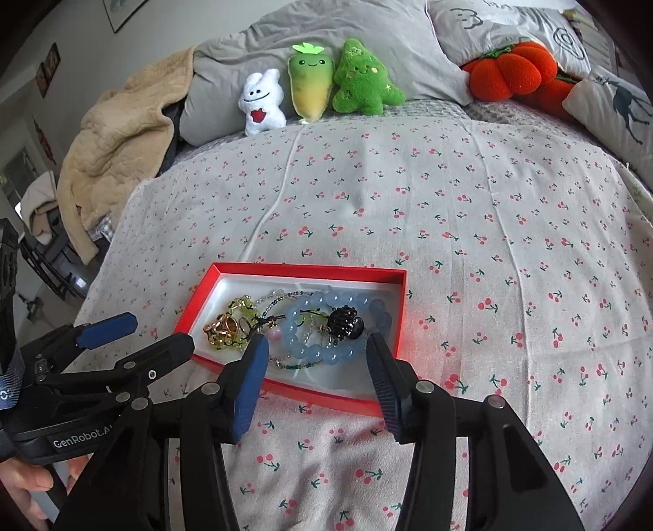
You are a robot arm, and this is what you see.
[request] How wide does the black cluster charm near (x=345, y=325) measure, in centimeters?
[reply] A gripper closing on the black cluster charm near (x=345, y=325) needs an opening of about 2.5 cm.
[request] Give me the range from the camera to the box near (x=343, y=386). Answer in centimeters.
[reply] From the viewpoint of this photo, the box near (x=343, y=386) is 14.8 cm away.
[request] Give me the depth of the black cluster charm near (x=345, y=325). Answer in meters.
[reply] From where the picture was taken, the black cluster charm near (x=345, y=325) is about 0.161 m away.
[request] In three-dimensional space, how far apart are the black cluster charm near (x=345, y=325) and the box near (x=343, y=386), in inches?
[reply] The vector from the black cluster charm near (x=345, y=325) to the box near (x=343, y=386) has a length of 1.6 in.
